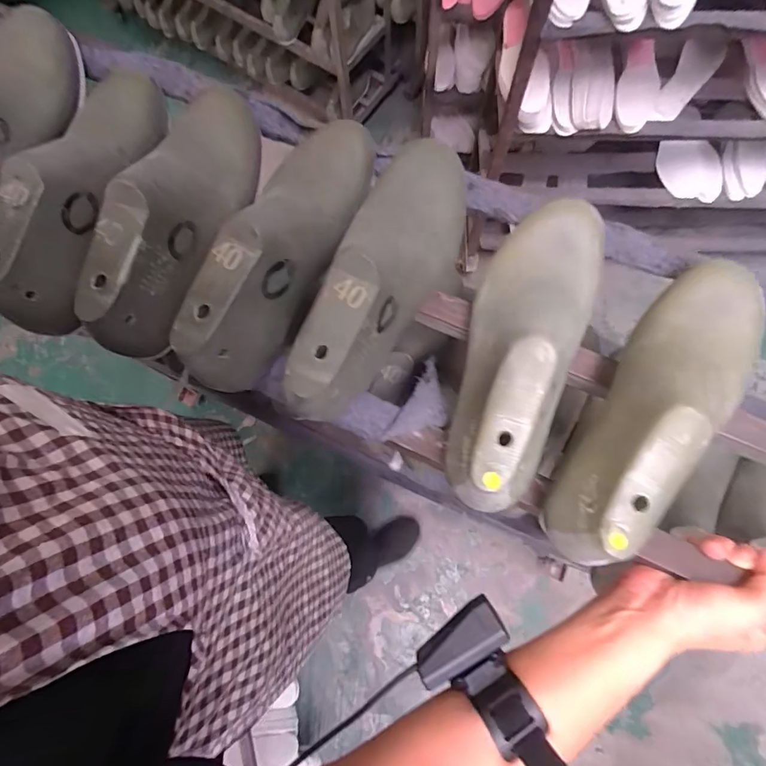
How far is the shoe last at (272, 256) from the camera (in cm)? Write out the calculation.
Endpoints: (347, 120), (207, 387)
Physical span: about 23.4 cm
Span in pixels = sqrt((347 - 207)^2 + (387 - 120)^2) = 301 px
Focal length: about 460 px
Depth = focal length * physical span / span in pixels = 460 * 23.4 / 301 = 35.8 cm
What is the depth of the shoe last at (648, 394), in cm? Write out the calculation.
Endpoints: (742, 266), (577, 564)
Physical span: about 22.9 cm
Span in pixels = sqrt((742 - 577)^2 + (564 - 266)^2) = 341 px
Depth = focal length * physical span / span in pixels = 460 * 22.9 / 341 = 30.9 cm
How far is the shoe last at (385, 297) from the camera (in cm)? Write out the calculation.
Endpoints: (453, 149), (318, 421)
Physical span: about 23.4 cm
Span in pixels = sqrt((453 - 318)^2 + (421 - 149)^2) = 304 px
Depth = focal length * physical span / span in pixels = 460 * 23.4 / 304 = 35.4 cm
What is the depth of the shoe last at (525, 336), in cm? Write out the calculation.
Endpoints: (572, 199), (470, 508)
Physical span: about 22.9 cm
Span in pixels = sqrt((572 - 470)^2 + (508 - 199)^2) = 325 px
Depth = focal length * physical span / span in pixels = 460 * 22.9 / 325 = 32.4 cm
